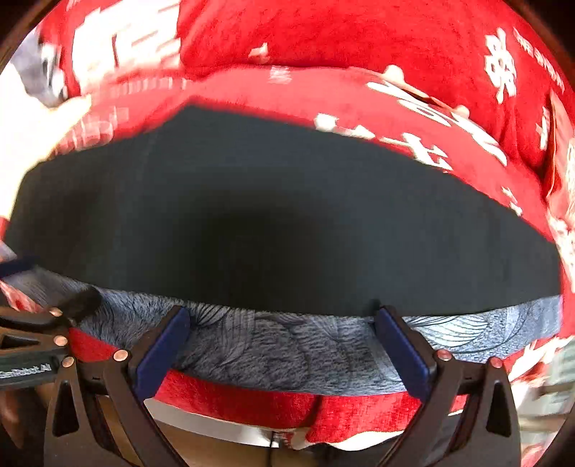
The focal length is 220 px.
Guess how far pixel (340, 57) is from the lens. [inches]
11.2 in

Compute the norm of the vector from pixel (203, 70) to pixel (427, 92). [inches]
18.1 in

I want to know how far pixel (431, 82) is from the camera. [inches]
10.7 in

the depth at pixel (427, 92) in inches?
11.7 in

Let me check the distance from pixel (340, 57) to pixel (431, 82). [inches]
7.4 in

Please tell me the depth of pixel (203, 70) as seen from the camera. [inches]
13.1 in

